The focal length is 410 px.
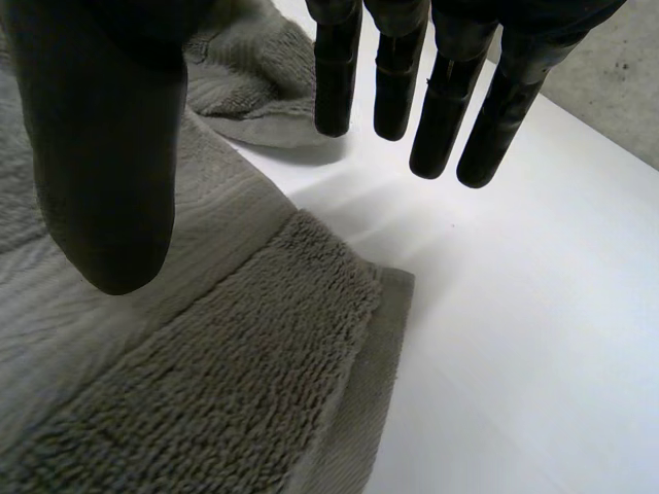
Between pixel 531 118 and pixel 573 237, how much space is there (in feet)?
0.760

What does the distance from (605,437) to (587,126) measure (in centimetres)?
49.7

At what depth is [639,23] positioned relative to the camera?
0.491m

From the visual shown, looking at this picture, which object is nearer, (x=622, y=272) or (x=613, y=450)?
(x=613, y=450)

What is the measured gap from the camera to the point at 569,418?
194 mm

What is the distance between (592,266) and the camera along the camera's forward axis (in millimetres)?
302

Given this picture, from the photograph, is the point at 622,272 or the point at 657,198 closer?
the point at 622,272

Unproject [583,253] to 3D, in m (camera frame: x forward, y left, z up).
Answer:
(0.311, -0.199, -0.008)

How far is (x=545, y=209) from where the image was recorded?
345 mm

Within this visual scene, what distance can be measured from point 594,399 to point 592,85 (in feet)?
1.634

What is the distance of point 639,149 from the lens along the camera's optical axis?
534mm

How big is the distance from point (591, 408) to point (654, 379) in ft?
0.201

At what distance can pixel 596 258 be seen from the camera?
312 mm

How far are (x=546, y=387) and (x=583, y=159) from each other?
1.179 ft

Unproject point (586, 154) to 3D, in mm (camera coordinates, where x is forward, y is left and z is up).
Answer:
(474, -307, 105)

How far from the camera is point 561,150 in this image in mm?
458

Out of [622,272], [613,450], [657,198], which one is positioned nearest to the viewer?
[613,450]

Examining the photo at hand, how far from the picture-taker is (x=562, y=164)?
42.9 cm

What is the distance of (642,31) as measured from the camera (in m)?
0.492

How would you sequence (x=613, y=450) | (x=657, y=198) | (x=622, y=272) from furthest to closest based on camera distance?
(x=657, y=198)
(x=622, y=272)
(x=613, y=450)

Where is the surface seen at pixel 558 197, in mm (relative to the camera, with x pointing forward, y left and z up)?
(371, -214, 43)

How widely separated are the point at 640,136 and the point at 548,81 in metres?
0.140
